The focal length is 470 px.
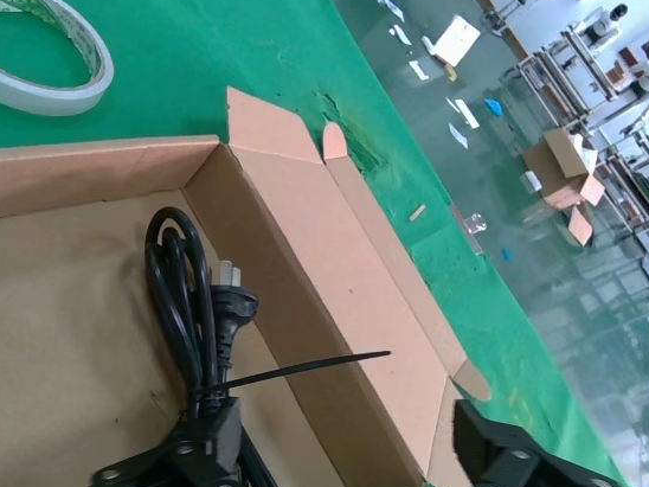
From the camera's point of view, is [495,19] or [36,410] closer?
[36,410]

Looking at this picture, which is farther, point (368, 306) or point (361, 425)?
point (368, 306)

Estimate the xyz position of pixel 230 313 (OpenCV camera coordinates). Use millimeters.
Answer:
(-48, 36, 239)

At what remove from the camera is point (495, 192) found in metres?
3.200

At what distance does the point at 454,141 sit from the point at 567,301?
1.398 meters

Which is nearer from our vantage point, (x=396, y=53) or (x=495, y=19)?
(x=396, y=53)

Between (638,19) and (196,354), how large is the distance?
768.7cm

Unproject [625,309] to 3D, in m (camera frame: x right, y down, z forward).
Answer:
(2.800, 0.616, 4.300)

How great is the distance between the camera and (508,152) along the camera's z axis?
3.897m

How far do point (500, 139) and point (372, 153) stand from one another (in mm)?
3765

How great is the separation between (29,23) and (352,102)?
1.152 ft

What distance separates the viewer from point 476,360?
18.63 inches

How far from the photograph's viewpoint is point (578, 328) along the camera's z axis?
3194 mm

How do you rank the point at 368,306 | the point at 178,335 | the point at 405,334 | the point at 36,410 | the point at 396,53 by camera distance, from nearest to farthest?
1. the point at 36,410
2. the point at 178,335
3. the point at 368,306
4. the point at 405,334
5. the point at 396,53

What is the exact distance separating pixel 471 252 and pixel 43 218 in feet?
1.606

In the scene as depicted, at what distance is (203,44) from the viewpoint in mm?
405

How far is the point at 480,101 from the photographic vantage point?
408.2 cm

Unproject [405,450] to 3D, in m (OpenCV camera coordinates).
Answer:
(0.046, 0.118, 0.267)

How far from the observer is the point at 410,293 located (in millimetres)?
444

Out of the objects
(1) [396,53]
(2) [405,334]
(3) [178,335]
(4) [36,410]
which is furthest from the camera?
(1) [396,53]

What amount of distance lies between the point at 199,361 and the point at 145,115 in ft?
0.607

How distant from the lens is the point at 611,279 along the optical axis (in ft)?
14.706

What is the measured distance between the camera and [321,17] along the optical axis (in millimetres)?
621
